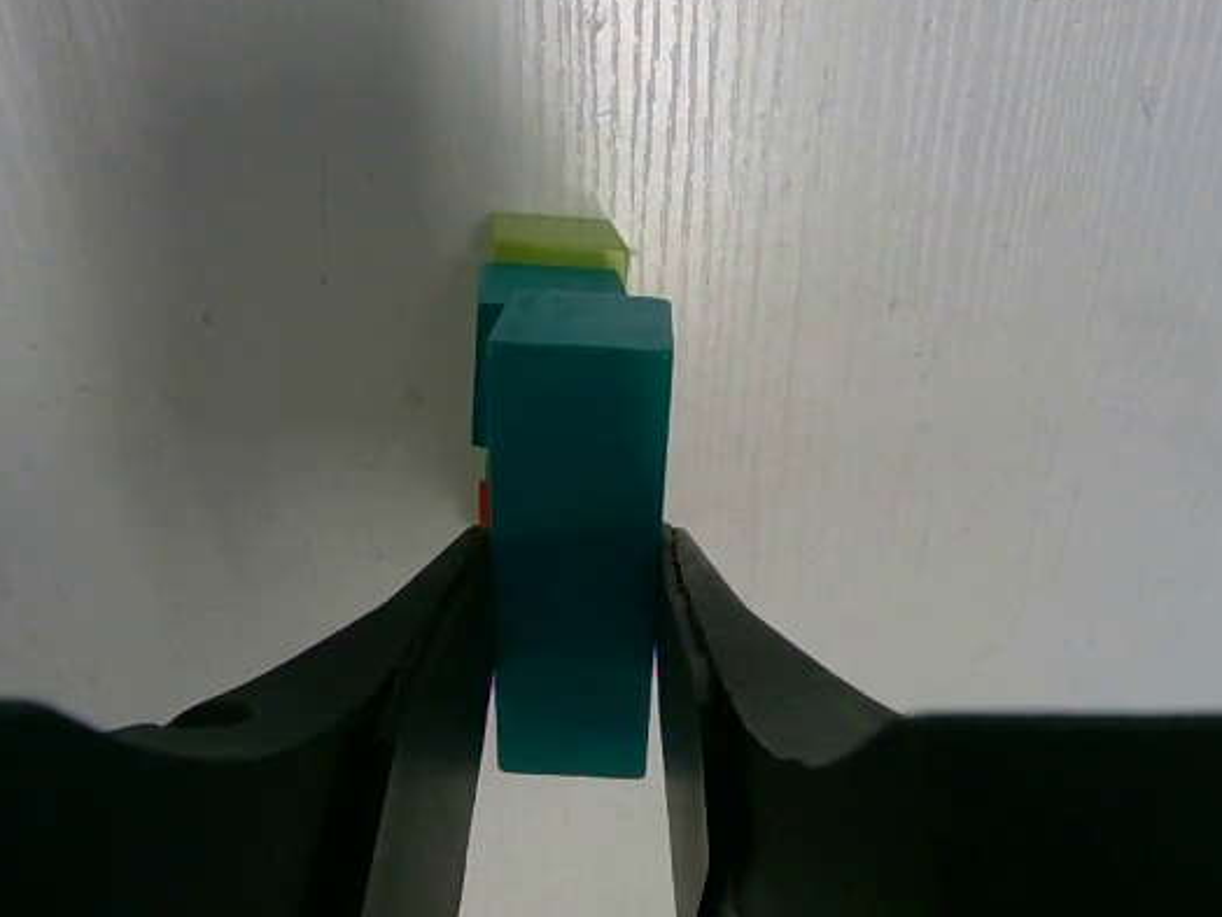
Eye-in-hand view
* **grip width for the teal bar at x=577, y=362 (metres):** 0.025
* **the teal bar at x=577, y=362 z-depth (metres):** 0.124
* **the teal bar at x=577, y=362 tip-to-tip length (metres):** 0.078
